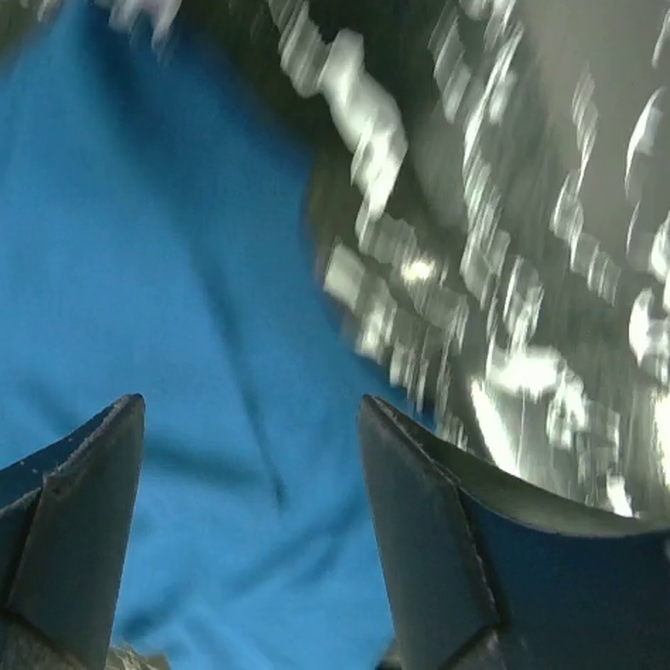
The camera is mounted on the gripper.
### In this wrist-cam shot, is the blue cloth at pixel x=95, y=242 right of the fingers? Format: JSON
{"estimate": false}

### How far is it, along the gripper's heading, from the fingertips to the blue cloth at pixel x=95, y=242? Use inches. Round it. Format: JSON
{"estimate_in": 4}

